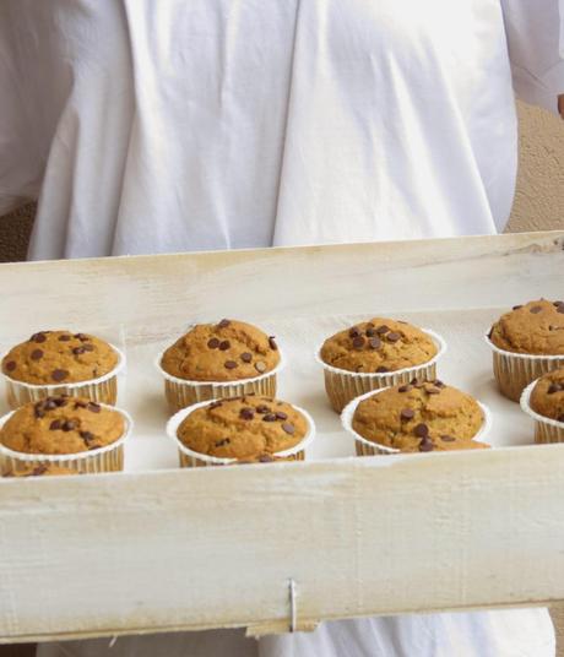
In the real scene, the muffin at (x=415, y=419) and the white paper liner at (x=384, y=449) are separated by 2.3 cm, point to point.
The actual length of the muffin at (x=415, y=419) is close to 7.0 cm.
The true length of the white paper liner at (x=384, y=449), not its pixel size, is 7.2 cm.
